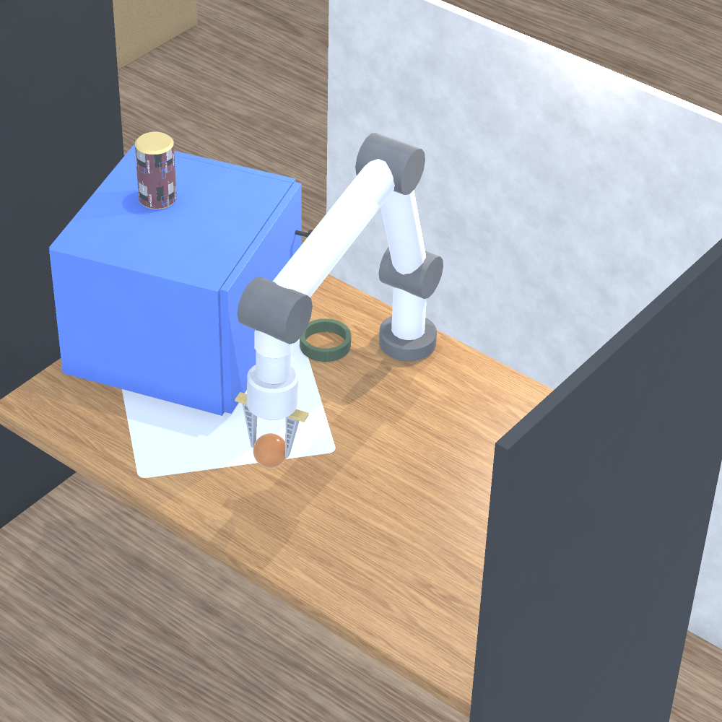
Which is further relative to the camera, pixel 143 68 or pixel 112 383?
pixel 143 68

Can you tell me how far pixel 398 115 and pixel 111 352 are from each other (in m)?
0.773

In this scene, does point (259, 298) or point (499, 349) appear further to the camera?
point (499, 349)

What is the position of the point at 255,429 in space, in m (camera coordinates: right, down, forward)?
(-0.171, 0.111, 3.033)

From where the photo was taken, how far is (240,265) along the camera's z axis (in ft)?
10.252

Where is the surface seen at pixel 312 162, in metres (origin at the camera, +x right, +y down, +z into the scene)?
(-0.130, -0.539, 5.086)

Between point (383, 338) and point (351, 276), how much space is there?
60.2 cm

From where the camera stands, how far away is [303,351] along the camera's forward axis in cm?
337.5

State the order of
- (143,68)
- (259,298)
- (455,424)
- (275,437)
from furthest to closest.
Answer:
(143,68) → (455,424) → (275,437) → (259,298)

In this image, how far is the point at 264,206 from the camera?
3252 millimetres

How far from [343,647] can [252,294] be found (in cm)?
116.6

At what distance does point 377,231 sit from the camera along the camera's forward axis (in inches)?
150.50

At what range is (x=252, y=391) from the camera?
293.6 cm

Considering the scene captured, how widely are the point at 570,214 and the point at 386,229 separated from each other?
0.442 m

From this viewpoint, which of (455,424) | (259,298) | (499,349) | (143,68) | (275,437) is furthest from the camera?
(143,68)

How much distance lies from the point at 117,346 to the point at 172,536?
873 millimetres

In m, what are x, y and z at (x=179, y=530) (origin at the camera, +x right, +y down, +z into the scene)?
(-0.296, 0.276, 3.055)

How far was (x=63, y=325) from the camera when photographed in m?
3.249

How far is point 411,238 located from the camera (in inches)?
125.10

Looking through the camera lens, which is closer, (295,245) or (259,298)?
(259,298)

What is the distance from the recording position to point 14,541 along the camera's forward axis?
13.081ft

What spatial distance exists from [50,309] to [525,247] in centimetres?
99.0

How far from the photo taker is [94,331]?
3229 mm
